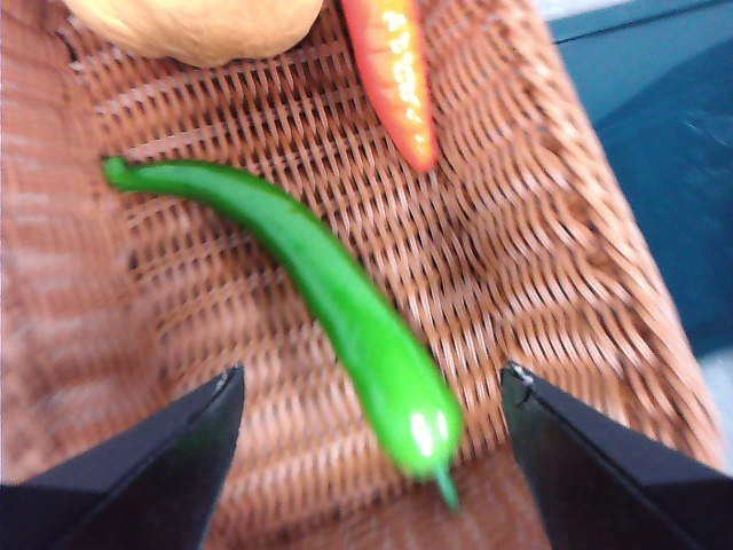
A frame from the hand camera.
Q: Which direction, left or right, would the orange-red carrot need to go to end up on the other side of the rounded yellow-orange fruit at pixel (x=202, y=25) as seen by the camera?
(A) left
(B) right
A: A
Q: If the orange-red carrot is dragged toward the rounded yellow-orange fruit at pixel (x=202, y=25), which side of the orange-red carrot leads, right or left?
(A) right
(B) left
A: B
